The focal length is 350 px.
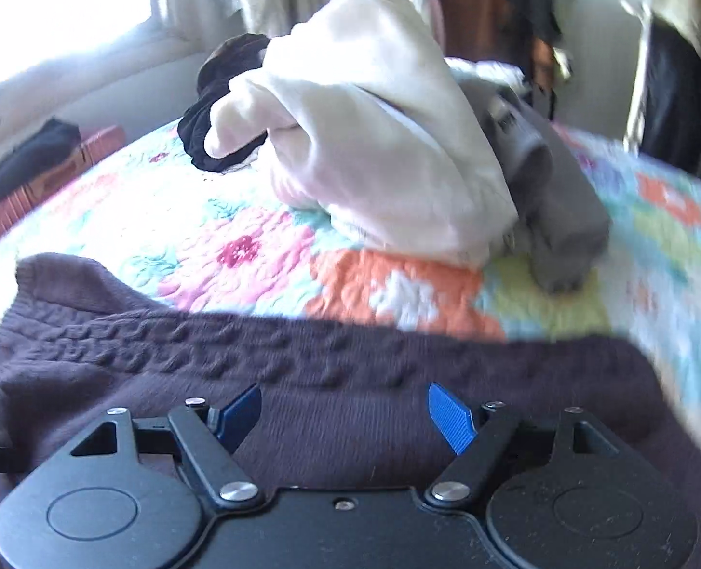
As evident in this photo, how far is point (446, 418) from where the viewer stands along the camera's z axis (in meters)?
0.11

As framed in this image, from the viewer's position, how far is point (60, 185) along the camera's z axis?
597 millimetres

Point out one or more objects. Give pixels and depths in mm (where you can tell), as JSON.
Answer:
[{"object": "grey garment", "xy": [555, 199], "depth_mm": 293}, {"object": "white fleece garment", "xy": [372, 132], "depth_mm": 211}, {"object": "window", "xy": [59, 11]}, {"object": "quilt", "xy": [396, 286], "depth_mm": 301}]

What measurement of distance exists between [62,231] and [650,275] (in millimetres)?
800

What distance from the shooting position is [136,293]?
259 mm

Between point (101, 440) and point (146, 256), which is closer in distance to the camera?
point (101, 440)

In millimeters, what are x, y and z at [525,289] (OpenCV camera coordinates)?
(156, 3, 294)

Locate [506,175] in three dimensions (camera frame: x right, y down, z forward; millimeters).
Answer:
(123, -87, 256)

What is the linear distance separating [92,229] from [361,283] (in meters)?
0.40

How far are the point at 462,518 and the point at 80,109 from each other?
127.0 centimetres

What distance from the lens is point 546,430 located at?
77 mm

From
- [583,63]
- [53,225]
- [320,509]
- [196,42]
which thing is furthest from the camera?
[196,42]

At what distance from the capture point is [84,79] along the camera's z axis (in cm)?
75.6

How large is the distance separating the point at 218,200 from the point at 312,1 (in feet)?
3.98

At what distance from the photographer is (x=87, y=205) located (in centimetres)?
48.3

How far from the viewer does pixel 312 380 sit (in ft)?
0.64

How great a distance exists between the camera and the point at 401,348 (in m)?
0.20

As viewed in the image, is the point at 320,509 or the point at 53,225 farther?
the point at 53,225
